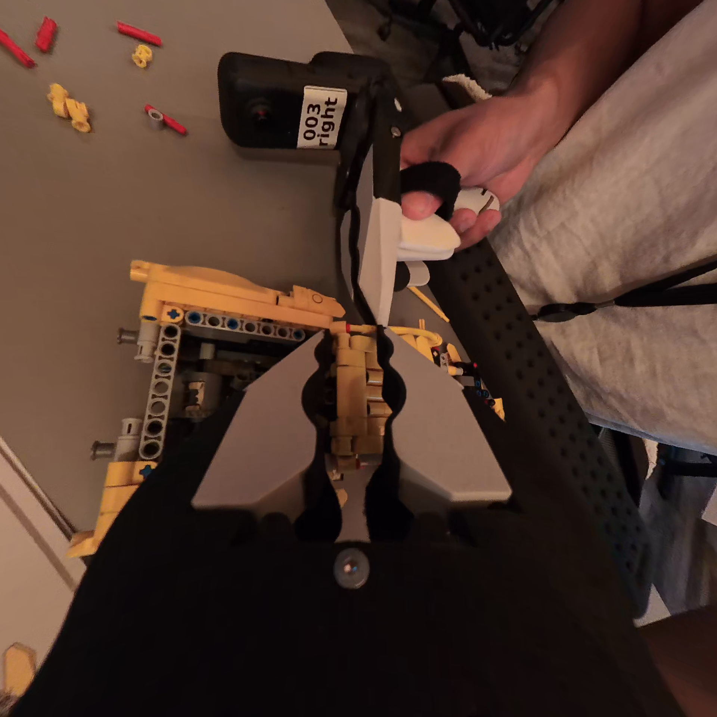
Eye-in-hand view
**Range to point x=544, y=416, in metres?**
0.289

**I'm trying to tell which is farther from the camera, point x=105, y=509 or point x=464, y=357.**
point x=464, y=357

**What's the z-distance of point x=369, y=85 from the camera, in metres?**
0.179

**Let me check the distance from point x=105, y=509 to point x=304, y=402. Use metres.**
0.084

